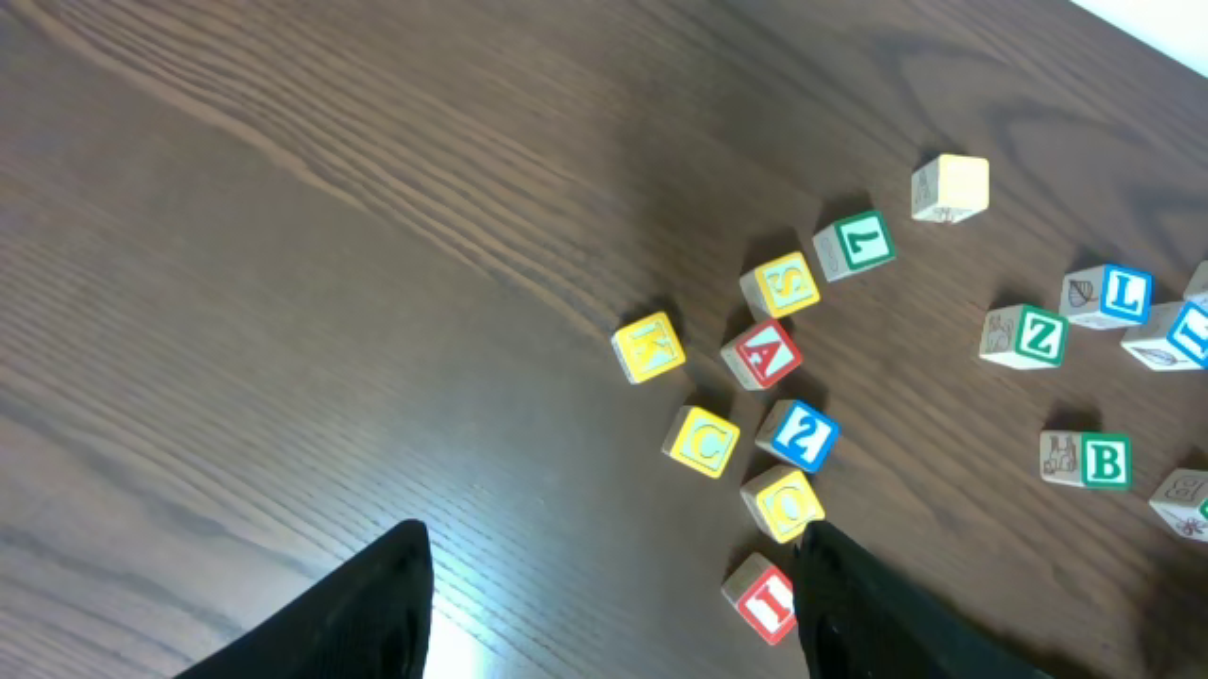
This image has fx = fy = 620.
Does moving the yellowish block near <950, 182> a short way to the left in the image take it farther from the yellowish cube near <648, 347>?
no
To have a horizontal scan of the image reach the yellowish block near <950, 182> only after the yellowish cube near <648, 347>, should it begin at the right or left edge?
left
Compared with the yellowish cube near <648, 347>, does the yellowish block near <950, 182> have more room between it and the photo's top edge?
no
